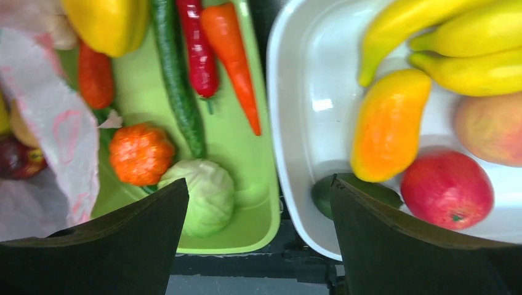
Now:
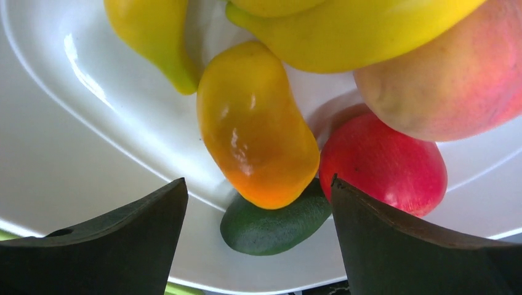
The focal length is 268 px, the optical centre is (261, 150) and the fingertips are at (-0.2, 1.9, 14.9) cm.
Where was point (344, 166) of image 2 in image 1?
[431, 165]
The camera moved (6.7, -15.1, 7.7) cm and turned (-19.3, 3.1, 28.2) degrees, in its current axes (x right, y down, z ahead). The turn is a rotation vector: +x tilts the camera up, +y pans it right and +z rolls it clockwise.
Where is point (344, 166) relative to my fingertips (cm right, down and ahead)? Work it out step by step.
Match in image 1: (431, 165)
Lens distortion: small
Without the rotation = (431, 165) rotated by (19.3, -3.1, -28.2) degrees = (390, -8)
Parallax in y = -8 - 166 = -174 px
Pixels from centre = -8 - 150 = -158 px
Depth = (focal length · move down - pixels from centre · move ahead) / parallax = (268 · (-15.1) - (-158) · 7.7) / (-174) = (-4046.8 - (-1216.6)) / (-174) = -2830.2 / (-174) = 16.3 cm
Right of the camera = (x - centre x) · depth / focal length = (344 - 261) · 16.3 / 268 = 5.0 cm
Down from the camera = (y - centre y) · depth / focal length = (166 - 150) · 16.3 / 268 = 1.0 cm
Offset = (right, down, depth) - fingertips = (5.0, 1.0, 16.3) - (-0.2, 1.9, 14.9) = (5.2, -0.9, 1.4) cm
Between the fingers? no
